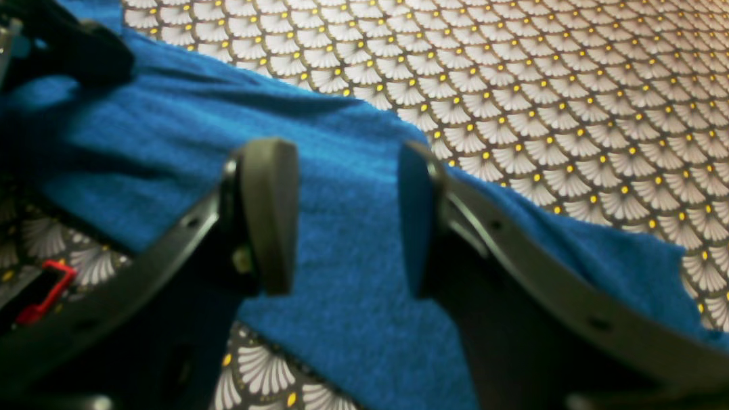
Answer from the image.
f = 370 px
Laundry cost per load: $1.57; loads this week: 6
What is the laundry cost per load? $1.57
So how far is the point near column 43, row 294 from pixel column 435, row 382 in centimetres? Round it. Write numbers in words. twenty-one centimetres
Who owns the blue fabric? Can't tell from the photo
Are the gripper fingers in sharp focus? No, they're blurry
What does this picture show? Two dark, blurry gripper fingers are over a piece of blue fabric lying on a surface with a repeating fan pattern and yellow dots.
